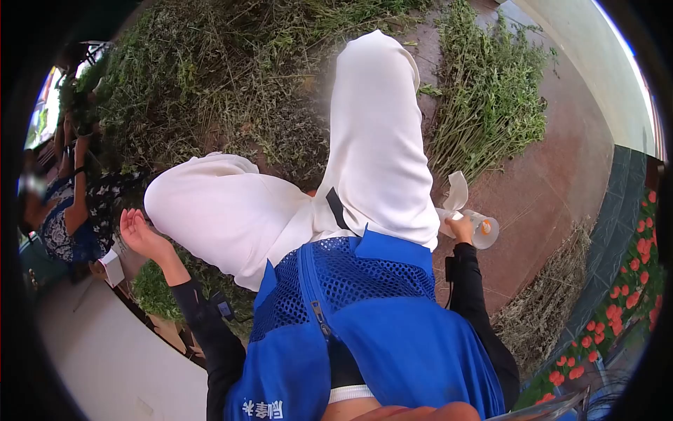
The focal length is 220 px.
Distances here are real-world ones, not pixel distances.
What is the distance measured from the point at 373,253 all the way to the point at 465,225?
39.8 cm

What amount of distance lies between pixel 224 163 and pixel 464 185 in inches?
28.02

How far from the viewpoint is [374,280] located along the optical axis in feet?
0.816

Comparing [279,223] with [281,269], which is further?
[279,223]

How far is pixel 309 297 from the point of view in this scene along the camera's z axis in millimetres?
230

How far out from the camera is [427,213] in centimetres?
36.0

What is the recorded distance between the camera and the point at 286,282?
0.888ft

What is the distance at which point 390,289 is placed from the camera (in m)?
0.234

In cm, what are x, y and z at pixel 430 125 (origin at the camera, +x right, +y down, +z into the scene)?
(30.0, -31.9, 67.8)

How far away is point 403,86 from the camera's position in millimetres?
223

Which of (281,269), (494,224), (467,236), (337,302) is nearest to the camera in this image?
(337,302)

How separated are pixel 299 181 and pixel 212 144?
440 mm

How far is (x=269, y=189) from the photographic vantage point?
490 millimetres

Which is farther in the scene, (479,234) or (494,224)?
(479,234)

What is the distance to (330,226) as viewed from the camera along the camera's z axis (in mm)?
425

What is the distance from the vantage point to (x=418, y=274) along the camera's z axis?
0.294 m

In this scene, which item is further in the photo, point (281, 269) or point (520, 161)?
point (520, 161)

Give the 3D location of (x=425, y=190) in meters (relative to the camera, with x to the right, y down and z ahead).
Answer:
(0.130, -0.040, 0.334)

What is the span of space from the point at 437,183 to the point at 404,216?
0.510m

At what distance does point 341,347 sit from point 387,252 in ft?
0.515

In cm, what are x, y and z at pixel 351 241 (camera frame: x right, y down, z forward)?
(0.9, 3.7, 31.1)

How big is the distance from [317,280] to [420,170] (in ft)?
0.709

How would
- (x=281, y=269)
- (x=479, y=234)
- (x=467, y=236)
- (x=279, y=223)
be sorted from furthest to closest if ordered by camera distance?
(x=479, y=234)
(x=467, y=236)
(x=279, y=223)
(x=281, y=269)
